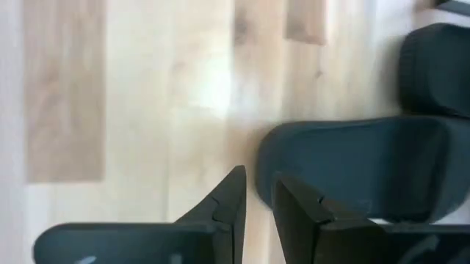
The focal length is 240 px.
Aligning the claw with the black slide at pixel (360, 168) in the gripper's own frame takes 9.4 centimeters right and 4.2 centimeters down.
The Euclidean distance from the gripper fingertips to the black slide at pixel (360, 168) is 13.1 centimeters.
